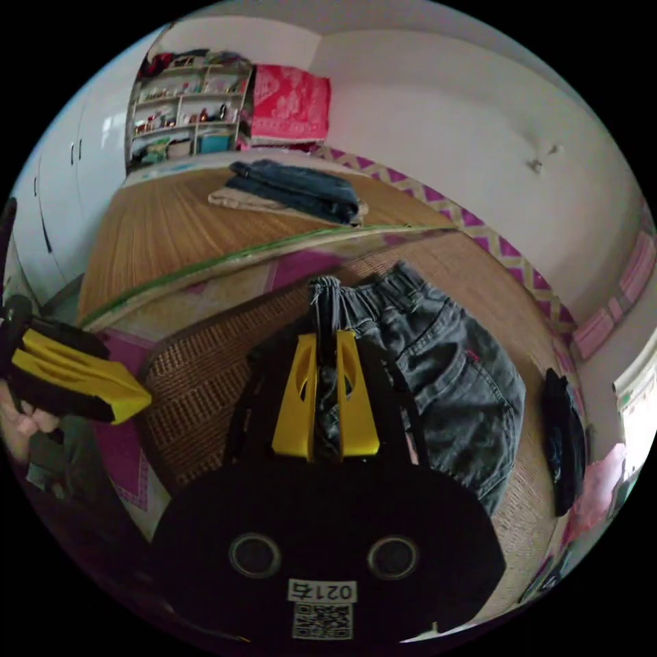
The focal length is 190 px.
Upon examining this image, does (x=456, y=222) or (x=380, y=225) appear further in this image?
(x=456, y=222)

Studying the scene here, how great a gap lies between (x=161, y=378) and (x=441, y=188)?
2237mm

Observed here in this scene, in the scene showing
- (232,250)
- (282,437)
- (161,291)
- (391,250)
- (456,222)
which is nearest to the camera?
(282,437)

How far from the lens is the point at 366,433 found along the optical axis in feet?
0.205

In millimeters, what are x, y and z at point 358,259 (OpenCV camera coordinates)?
(67, -164, 416)

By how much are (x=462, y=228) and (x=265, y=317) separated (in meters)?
1.968

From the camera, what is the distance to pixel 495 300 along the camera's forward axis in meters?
0.610

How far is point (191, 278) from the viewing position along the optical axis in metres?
0.263

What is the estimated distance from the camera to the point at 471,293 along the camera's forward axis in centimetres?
54.4

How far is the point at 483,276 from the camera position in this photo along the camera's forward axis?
742 millimetres

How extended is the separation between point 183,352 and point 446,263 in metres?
0.795

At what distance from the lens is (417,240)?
0.657 metres

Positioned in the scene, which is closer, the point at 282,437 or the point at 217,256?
the point at 282,437

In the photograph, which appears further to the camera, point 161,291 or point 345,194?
point 345,194

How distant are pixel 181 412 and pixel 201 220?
1.462 ft

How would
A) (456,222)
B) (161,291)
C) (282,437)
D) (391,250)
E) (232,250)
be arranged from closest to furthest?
(282,437)
(161,291)
(232,250)
(391,250)
(456,222)

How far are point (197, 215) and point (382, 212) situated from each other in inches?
28.04

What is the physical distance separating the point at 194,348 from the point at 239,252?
0.211m

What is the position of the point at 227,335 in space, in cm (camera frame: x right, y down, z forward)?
(-12.8, 0.4, 22.6)

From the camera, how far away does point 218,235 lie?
1.122 ft

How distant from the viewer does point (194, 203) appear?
1.364 feet

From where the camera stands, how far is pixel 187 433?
148 millimetres

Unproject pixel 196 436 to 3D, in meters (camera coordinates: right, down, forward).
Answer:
(-0.132, 0.103, 0.151)
